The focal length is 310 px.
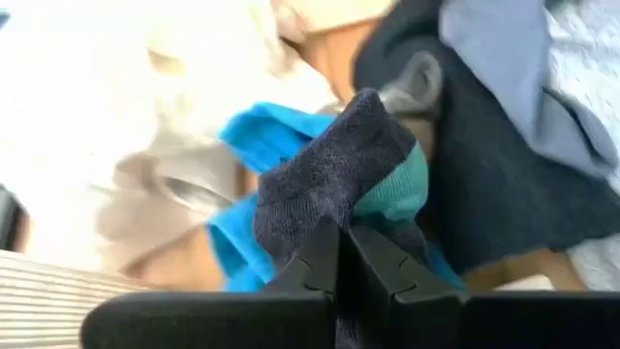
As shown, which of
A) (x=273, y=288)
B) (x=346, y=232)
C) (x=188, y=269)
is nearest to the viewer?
(x=273, y=288)

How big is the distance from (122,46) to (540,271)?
0.319 metres

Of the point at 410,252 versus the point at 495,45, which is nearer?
the point at 410,252

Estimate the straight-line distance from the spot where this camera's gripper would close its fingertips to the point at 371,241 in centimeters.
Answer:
2.8

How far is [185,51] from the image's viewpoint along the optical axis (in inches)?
9.71

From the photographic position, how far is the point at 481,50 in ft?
0.523

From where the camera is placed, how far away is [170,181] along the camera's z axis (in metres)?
0.257

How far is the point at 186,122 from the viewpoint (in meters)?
0.248

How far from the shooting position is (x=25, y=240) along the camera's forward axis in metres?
0.395

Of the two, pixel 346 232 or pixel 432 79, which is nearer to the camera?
pixel 346 232

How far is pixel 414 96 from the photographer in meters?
0.171

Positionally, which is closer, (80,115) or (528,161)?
(528,161)

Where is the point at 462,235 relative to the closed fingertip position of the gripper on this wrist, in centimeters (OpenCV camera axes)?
(7.3, 1.2, 6.4)

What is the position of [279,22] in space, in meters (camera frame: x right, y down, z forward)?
(-0.030, -0.140, 0.280)

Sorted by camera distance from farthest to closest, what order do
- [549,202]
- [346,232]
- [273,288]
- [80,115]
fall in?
1. [80,115]
2. [549,202]
3. [346,232]
4. [273,288]

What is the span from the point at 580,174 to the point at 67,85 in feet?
1.025

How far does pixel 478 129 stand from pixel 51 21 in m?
0.295

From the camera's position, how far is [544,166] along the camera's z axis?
0.471 ft

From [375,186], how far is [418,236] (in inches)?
1.04

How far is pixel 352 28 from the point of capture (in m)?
0.308

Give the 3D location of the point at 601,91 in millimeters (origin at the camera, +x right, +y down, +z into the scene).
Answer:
(128, -39, 138)

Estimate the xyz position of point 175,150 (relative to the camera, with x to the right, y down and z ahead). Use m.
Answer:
(-0.110, -0.022, 0.250)

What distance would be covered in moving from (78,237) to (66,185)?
0.144 feet

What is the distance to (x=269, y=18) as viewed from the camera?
267mm

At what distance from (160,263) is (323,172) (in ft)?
0.899

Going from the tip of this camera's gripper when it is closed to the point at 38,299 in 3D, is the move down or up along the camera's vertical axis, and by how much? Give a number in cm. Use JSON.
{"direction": "down", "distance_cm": 4.7}

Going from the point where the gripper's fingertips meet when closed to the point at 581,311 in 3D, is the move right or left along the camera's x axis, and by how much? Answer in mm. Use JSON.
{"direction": "right", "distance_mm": 20}
